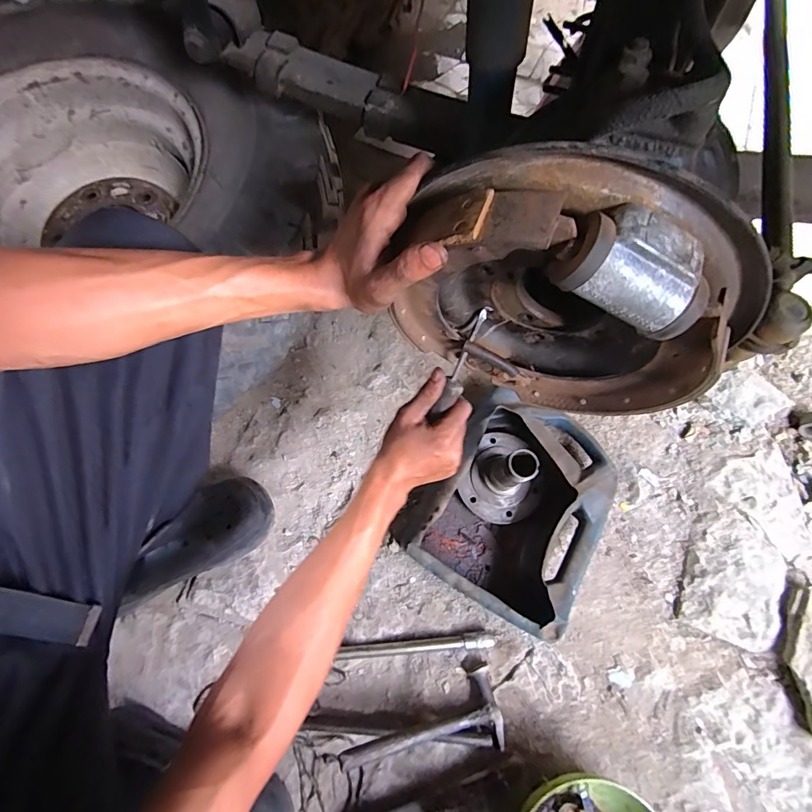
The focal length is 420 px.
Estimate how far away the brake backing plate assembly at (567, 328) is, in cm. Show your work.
Opposite edges: (385, 254), (768, 254)
Physical size ≈ 29.6 cm
Size in the image = 768 - 385 = 383 px
Depth = focal length × physical size / size in the image = 420 × 29.6 / 383 = 32.5 cm
